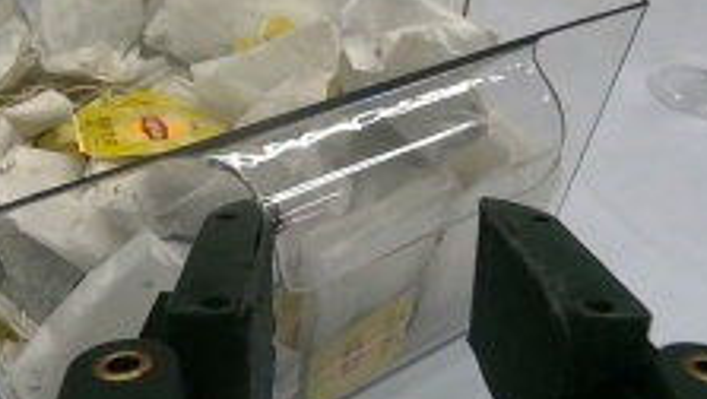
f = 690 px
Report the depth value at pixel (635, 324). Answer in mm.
74
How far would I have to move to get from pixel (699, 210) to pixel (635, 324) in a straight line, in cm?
21.8
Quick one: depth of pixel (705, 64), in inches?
12.1
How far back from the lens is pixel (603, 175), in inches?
10.9
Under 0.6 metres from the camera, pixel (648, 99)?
yes
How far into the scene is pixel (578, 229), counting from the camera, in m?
0.253
